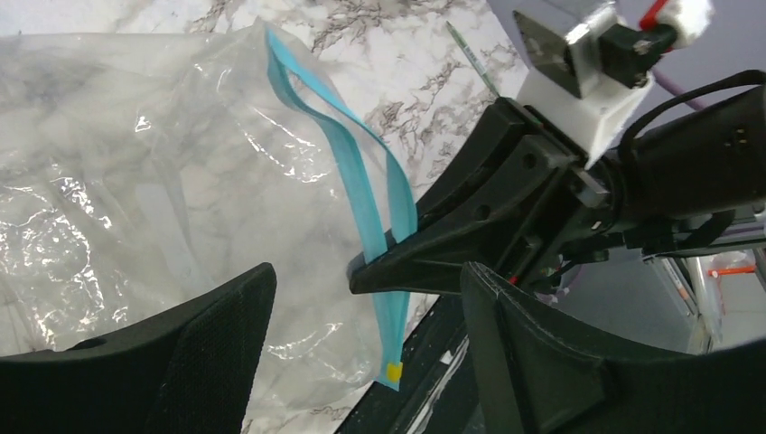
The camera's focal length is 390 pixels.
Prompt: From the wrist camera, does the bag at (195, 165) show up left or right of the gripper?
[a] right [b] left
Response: b

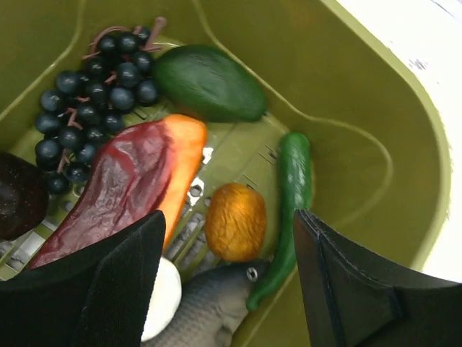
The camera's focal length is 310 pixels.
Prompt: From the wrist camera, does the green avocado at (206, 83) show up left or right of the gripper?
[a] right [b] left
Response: b

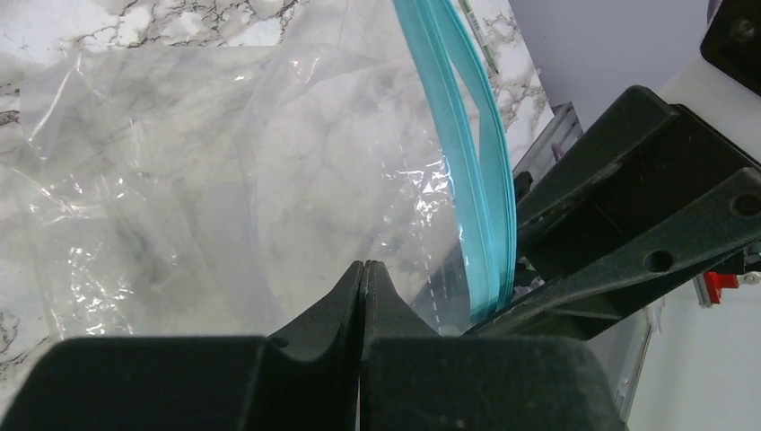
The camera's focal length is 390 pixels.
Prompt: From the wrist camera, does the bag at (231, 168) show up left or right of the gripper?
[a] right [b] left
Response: b

